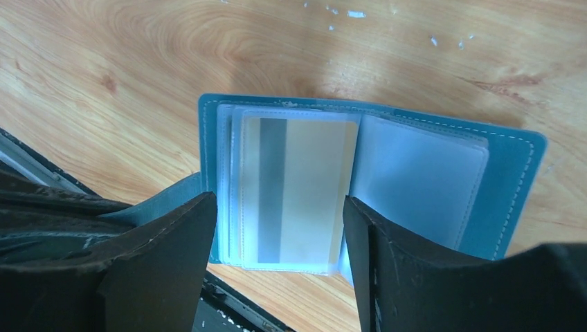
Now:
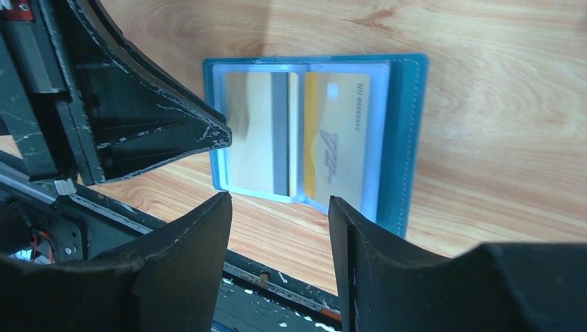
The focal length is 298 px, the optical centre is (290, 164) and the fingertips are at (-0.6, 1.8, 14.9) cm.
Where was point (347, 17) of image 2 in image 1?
[467, 76]
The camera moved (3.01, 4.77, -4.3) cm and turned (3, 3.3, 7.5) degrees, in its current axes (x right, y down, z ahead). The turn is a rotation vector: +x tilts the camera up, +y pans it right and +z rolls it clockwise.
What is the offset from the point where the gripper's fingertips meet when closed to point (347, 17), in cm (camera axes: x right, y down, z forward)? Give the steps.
Same point in image 1: (467, 76)
Lens distortion: small
With the camera's turn undone = (467, 76) rotated by (-3, -3.3, -7.5) degrees = (431, 75)
Parallax in x = 431 - 347 = 84 px
Pixels from centre = 431 - 290 = 141 px
Depth = (focal length × move right - pixels from centre × move ahead) / parallax = (298 × 3.01 - 141 × (-4.3)) / 84 = (896.98 - (-606.3)) / 84 = 1503.28 / 84 = 17.9 cm
Right of the camera = (x - centre x) × depth / focal length = (347 - 290) × 17.9 / 298 = 3.4 cm
Down from the camera = (y - centre y) × depth / focal length = (17 - 164) × 17.9 / 298 = -8.8 cm
Offset = (right, down, depth) - fingertips = (3.4, -8.8, 17.9) - (-0.6, 1.8, 14.9) = (4.0, -10.6, 3.0) cm
Is that point where the fingertips would close? no
